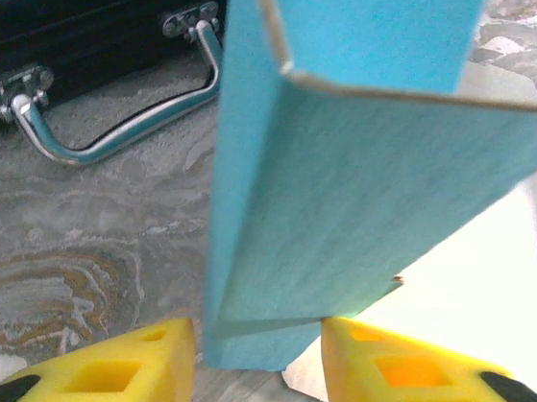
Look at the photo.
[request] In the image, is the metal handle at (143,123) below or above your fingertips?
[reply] above
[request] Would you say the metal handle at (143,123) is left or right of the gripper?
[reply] left
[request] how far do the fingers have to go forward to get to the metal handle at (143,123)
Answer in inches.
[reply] 4.3
